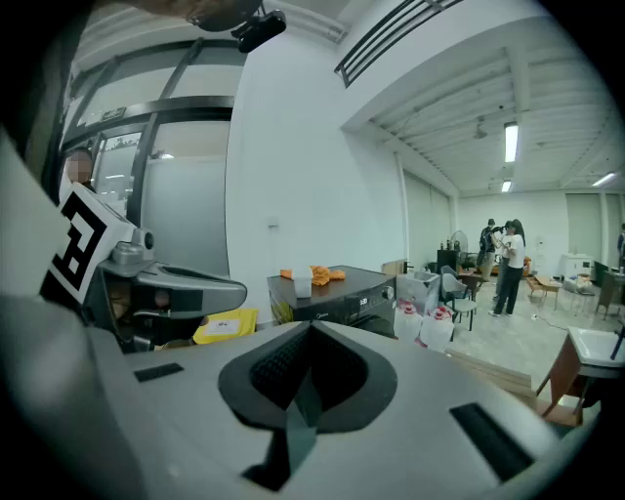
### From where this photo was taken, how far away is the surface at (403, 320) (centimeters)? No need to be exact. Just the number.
109

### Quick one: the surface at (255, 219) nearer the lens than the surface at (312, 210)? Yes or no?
yes

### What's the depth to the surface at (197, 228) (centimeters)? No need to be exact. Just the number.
114

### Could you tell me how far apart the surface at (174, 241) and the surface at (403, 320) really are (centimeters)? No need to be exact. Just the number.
216

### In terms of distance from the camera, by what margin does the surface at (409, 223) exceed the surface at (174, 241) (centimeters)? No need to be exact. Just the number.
128

